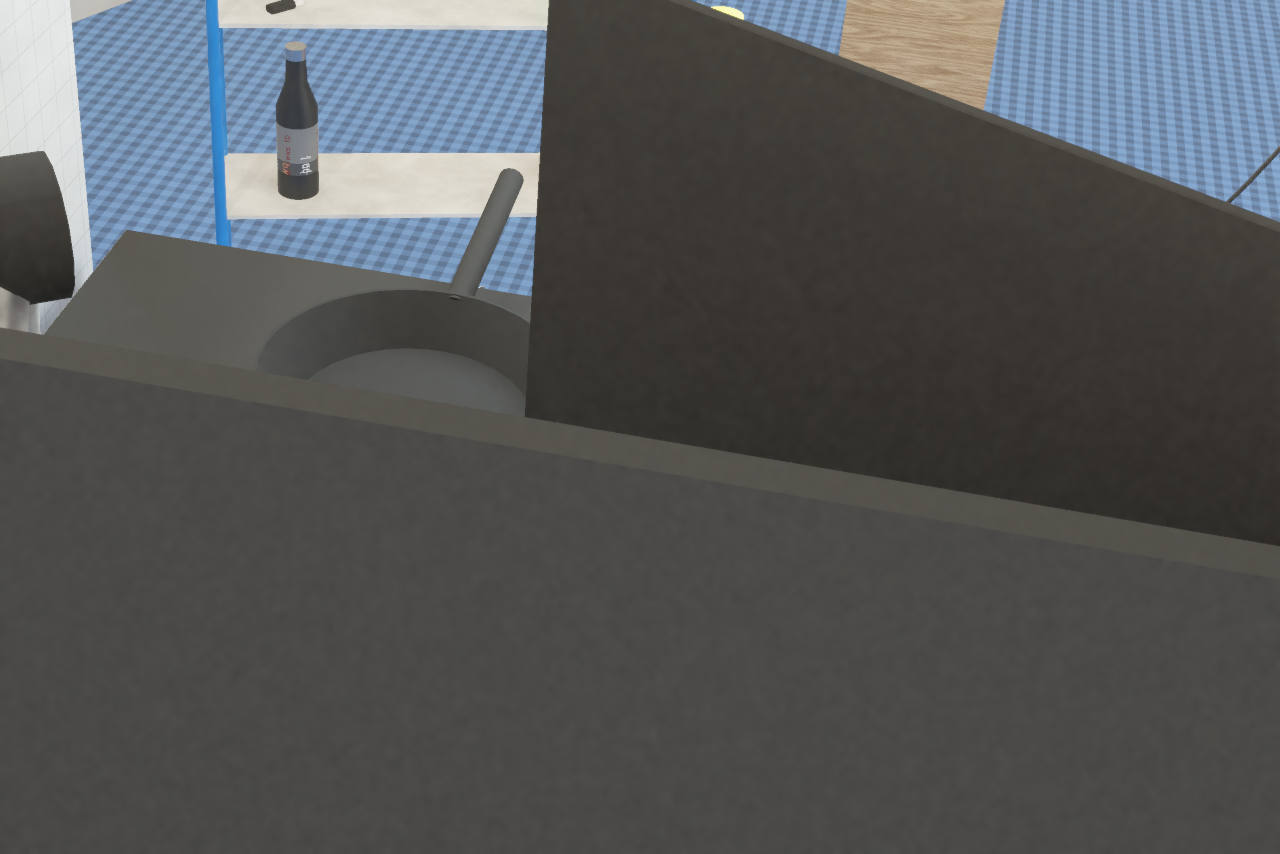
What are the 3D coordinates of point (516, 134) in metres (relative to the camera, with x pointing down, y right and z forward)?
(-0.554, -0.234, 3.879)

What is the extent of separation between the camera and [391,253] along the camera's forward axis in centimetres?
348.9

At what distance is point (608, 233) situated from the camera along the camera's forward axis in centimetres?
113.0

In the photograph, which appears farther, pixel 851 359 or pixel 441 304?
pixel 441 304

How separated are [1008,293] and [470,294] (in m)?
0.753

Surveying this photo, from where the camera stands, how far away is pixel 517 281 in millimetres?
3448

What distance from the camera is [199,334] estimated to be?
5.458ft

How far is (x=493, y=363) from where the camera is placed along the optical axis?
164.7 centimetres

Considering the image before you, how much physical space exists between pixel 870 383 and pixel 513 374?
0.614 metres

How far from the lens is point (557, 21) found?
1.085 meters

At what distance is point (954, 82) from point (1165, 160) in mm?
1086

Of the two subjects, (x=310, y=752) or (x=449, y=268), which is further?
(x=449, y=268)

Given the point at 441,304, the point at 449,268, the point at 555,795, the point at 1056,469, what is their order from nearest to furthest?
1. the point at 555,795
2. the point at 1056,469
3. the point at 441,304
4. the point at 449,268

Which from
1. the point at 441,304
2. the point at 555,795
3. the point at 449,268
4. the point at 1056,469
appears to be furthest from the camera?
the point at 449,268

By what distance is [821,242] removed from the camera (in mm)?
1041

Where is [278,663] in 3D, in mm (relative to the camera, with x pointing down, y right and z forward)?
(98, -150, 850)

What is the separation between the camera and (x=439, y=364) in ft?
5.401

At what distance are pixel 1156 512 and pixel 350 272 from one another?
3.068ft

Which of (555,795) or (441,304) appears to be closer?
(555,795)

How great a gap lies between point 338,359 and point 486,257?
0.510 ft

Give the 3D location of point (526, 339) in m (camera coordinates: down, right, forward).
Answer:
(-0.070, -0.090, 1.631)

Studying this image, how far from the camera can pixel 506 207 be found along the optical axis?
1.743 m
